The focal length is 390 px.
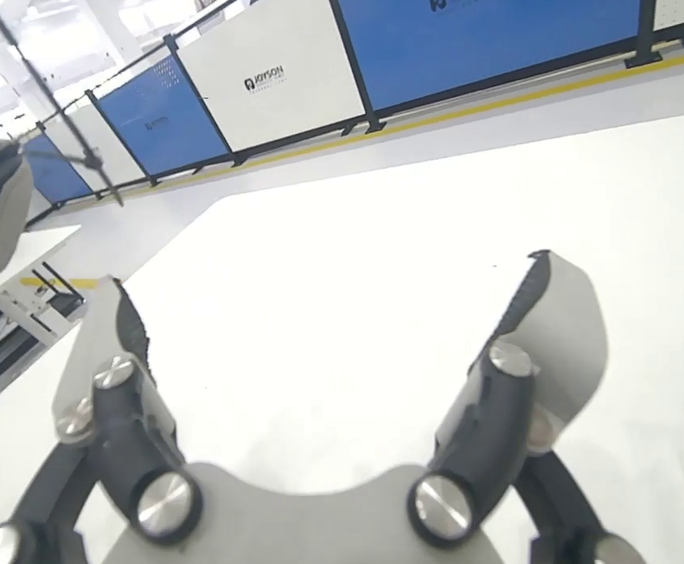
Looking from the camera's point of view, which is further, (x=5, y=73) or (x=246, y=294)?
(x=5, y=73)

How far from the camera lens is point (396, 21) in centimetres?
201.6

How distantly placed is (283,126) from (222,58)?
650 millimetres

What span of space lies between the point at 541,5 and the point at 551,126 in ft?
2.233

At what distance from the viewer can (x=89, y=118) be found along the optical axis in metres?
3.320

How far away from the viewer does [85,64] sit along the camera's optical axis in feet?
15.656

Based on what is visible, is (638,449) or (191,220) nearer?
(638,449)

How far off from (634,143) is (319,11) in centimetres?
234.7

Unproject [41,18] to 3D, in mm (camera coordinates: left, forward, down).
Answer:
(4052, 4287, -3574)

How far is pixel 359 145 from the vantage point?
2271mm

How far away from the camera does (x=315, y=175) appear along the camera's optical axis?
221.5cm

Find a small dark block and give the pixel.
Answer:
(91, 159)

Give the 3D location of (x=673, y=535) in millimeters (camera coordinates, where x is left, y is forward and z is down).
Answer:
(-135, 164, 103)

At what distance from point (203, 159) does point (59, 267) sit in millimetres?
1524

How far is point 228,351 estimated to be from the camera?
35.6 cm

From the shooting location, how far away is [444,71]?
6.976 ft

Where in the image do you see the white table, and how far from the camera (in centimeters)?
(438, 191), 42.6 centimeters

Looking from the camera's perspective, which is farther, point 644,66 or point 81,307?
point 81,307

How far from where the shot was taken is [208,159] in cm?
316.3
